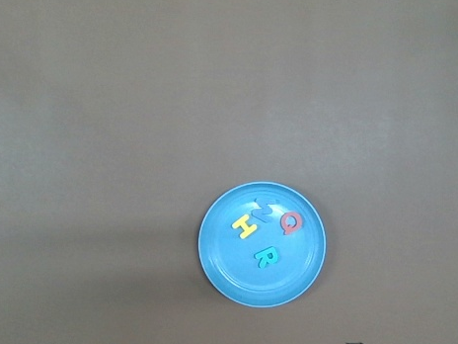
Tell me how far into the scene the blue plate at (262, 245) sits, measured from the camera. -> 613 millimeters
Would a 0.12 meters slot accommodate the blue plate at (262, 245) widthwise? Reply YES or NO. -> NO
